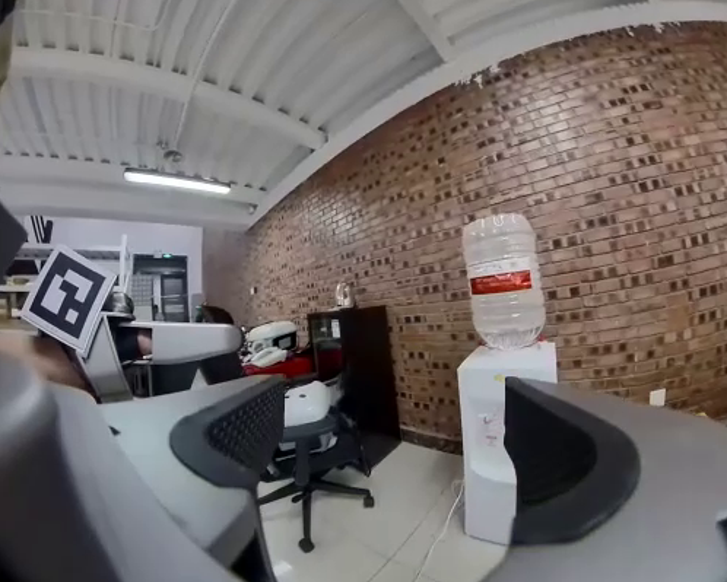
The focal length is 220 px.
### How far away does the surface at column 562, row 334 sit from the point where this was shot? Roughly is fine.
0.8 meters

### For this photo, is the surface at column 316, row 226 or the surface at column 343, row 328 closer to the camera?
the surface at column 343, row 328

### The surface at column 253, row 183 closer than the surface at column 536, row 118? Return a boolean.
false

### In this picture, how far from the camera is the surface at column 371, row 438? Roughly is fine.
1.3 meters

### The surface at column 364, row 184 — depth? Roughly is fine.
1.6 meters

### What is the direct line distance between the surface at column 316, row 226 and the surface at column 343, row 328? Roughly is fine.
1.2 meters

